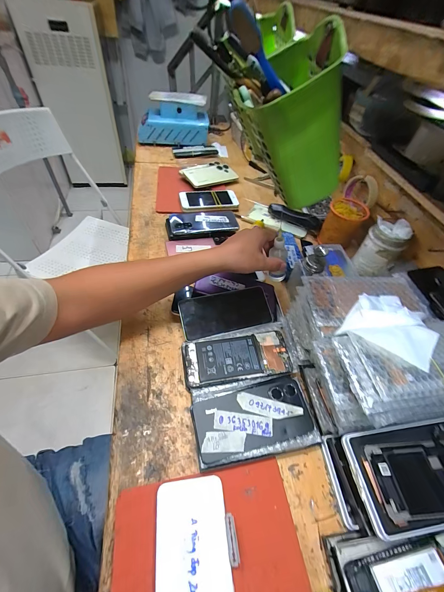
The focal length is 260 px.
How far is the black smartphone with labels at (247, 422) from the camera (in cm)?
35.4
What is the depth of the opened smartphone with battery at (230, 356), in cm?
40.7
